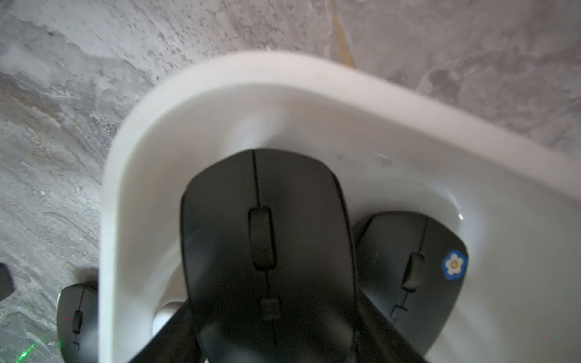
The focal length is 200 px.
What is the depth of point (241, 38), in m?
0.098
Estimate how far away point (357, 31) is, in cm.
9.0
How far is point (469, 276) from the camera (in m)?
0.103
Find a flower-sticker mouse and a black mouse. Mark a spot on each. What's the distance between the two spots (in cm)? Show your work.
Flower-sticker mouse: pixel (454, 261), depth ≈ 9.5 cm
Black mouse: pixel (77, 304), depth ≈ 16.1 cm
Gap across the image ≈ 24.8 cm
Depth gap = 16.1 - 9.5 = 6.6 cm
Distance = √(gap across the image² + depth gap²) = √(24.8² + 6.6²) = 25.7 cm
